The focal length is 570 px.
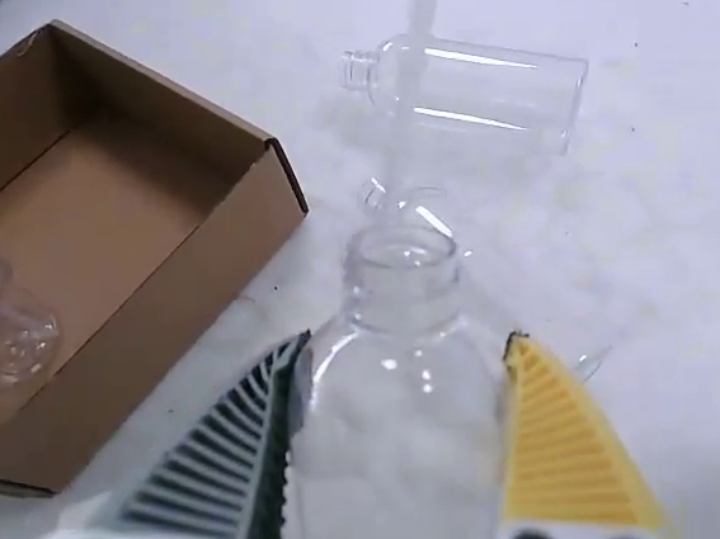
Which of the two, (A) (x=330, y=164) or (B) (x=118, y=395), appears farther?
(A) (x=330, y=164)

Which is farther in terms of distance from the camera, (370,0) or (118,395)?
(370,0)

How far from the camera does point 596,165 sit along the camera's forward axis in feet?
0.85

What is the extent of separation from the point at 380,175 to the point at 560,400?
0.19 metres

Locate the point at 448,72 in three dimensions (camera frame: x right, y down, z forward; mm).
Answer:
(48, -106, 306)

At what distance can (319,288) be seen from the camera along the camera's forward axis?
0.25 meters

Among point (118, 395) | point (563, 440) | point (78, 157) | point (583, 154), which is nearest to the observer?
point (563, 440)

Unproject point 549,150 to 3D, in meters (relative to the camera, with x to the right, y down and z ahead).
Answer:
(0.089, -0.056, 0.267)

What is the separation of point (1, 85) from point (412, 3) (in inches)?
8.82

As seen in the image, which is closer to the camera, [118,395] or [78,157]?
[118,395]

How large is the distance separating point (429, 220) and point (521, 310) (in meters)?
0.06

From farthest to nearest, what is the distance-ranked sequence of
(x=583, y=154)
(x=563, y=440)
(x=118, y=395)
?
(x=583, y=154) > (x=118, y=395) > (x=563, y=440)

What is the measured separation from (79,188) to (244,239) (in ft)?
0.41

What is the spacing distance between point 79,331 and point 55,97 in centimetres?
12.5

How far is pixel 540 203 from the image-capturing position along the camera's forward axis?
253 millimetres

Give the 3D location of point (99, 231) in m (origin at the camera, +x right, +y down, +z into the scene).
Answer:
(-0.129, -0.019, 0.289)

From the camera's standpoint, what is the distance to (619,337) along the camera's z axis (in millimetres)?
217

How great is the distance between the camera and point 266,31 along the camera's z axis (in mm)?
351

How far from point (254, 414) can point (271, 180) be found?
147mm

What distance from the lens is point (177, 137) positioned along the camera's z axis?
0.28 meters

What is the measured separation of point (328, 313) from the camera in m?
0.24

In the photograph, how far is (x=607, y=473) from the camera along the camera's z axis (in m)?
0.09

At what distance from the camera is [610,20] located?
30.6 centimetres
